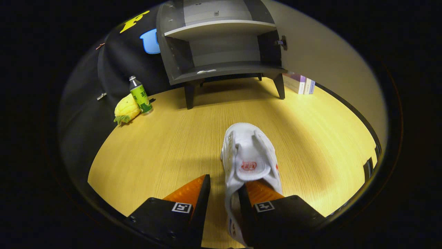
Of the point at 201,130 and the green bottle at 139,95, which lies nearer to the camera? The point at 201,130 is in front.
Of the point at 263,119 and the shoe cabinet at 221,45, which lies nearer to the camera? The point at 263,119 is in front.
Of the point at 249,46 and the point at 180,72, which lies nearer to the camera? The point at 180,72 is in front.
Of the wooden table at 166,145 and the point at 182,71, which lies nearer to the camera? The wooden table at 166,145 is in front.
Of the point at 295,75 and the point at 209,135, which lies nearer to the camera? The point at 209,135 is in front.
